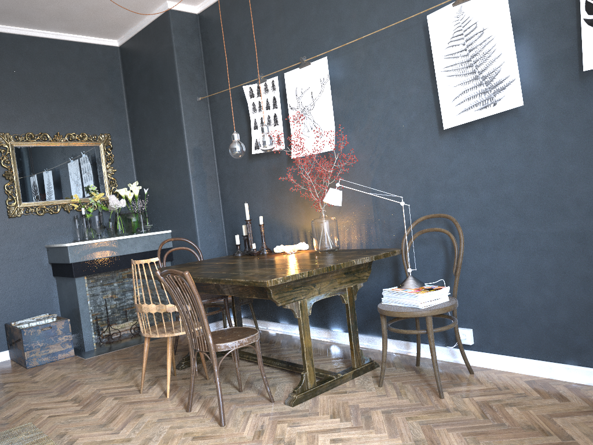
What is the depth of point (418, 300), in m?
2.881
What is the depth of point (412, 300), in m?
2.887
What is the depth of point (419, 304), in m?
2.882
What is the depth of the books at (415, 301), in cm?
289.1
